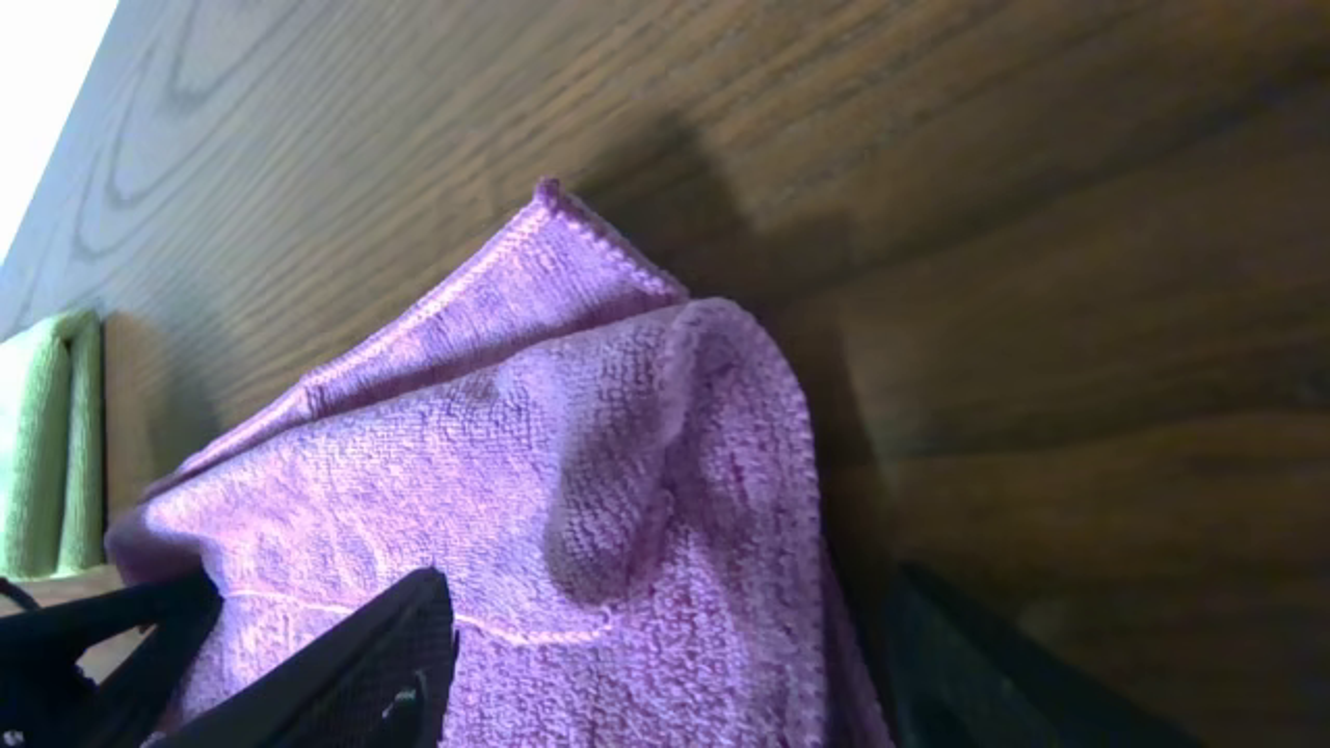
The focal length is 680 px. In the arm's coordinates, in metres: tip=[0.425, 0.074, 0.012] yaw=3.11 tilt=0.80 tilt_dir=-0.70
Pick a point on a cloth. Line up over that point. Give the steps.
Cloth: pixel (52, 510)
Where the gripper would land: (695, 603)
Offset right in the image ≈ -0.426 m
Offset up in the image ≈ -0.033 m, ignoring height (the point only appears above the landing spot because of the viewpoint)
Image right, in the arm's axes = (cos(yaw), sin(yaw)) = (cos(3.11), sin(3.11)) = (-1.000, 0.032)
Image up, in the arm's axes = (-sin(yaw), cos(yaw)) = (-0.032, -1.000)
Move = offset right · image right + offset up · image up = -0.426 · (-1.000, 0.032) + (-0.033) · (-0.032, -1.000) = (0.427, 0.019) m
Goal = tip + move = (0.425, 0.074) + (0.427, 0.019) = (0.852, 0.093) m
Length of the move = √(0.427² + 0.019²) = 0.427 m
Lined up already (within 0.02 m)? 0.427 ≥ 0.02, so no
